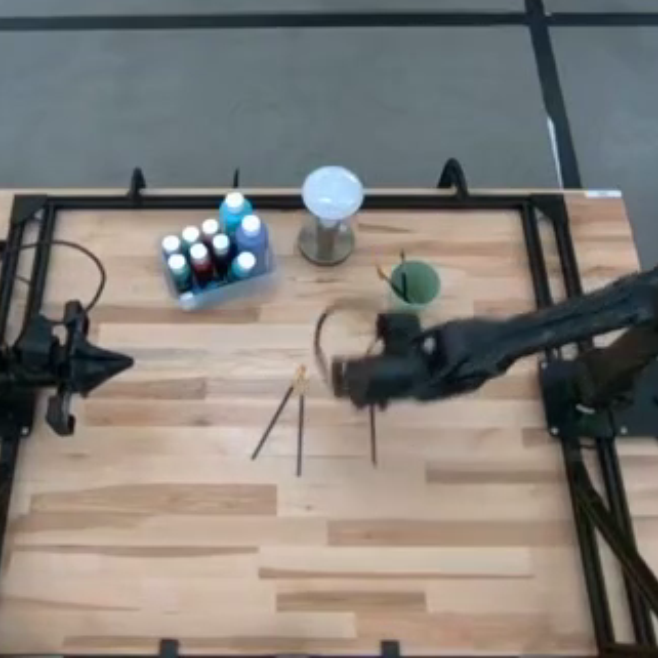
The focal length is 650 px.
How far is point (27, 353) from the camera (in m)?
0.792
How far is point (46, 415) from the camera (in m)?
0.796
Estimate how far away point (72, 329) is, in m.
0.890
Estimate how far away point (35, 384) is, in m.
0.848
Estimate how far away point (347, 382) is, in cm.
85.3
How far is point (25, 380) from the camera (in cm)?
84.4
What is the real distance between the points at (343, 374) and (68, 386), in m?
0.355
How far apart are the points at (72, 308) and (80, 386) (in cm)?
10.9
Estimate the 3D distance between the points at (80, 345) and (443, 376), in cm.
46.1
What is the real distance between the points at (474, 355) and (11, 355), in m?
0.577
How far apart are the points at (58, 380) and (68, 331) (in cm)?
7.8
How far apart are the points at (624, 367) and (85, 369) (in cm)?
68.7
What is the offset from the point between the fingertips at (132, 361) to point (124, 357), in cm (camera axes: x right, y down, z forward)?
-1.0, -0.6, -0.4
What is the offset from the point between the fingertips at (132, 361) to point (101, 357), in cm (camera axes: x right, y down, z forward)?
-4.0, -0.6, -0.3
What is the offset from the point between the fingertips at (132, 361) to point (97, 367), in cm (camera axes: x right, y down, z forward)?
-4.2, 0.6, -1.7
